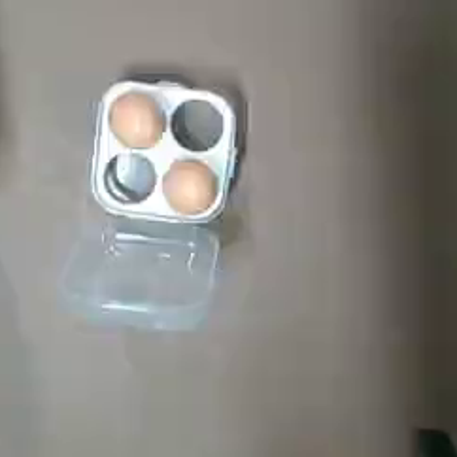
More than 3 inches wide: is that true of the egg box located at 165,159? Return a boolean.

true

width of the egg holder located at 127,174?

4.3 inches

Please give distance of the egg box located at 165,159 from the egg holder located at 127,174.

1.5 inches

